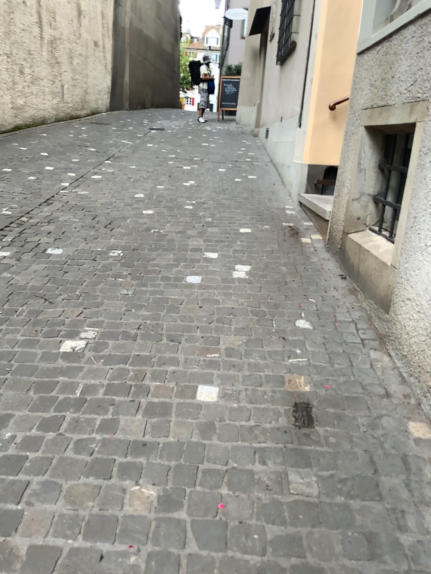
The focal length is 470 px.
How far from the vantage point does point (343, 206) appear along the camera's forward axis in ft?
11.2

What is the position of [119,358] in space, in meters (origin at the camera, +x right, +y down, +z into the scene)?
(-0.44, 0.36, 2.20)

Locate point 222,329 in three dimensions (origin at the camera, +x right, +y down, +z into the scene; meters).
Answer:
(0.04, 0.26, 2.49)

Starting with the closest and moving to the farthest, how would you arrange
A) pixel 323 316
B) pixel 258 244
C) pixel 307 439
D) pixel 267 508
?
pixel 267 508
pixel 307 439
pixel 323 316
pixel 258 244

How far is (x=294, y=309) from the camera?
8.95 feet

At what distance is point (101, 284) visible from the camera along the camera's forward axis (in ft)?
9.66

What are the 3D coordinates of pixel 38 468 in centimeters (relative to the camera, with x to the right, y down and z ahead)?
(-58, 62, 157)

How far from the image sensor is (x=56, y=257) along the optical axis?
3354 millimetres

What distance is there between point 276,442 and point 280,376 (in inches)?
16.5

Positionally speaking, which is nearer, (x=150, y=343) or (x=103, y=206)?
(x=150, y=343)

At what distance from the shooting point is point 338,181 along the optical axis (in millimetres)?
3457

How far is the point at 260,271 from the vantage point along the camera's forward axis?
3.24 metres

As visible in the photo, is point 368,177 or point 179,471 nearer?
point 179,471

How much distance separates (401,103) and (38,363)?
2.16m

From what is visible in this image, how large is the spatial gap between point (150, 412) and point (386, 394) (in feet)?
3.25

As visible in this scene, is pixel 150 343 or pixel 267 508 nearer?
pixel 267 508

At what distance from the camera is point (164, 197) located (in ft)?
16.3

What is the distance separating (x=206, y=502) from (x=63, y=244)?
2614 millimetres

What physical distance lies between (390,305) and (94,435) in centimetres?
150

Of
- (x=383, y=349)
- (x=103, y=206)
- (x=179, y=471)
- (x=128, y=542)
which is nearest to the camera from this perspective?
(x=128, y=542)

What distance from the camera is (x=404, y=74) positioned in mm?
2381

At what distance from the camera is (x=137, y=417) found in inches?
71.9

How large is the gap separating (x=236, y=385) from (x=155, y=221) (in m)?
2.45
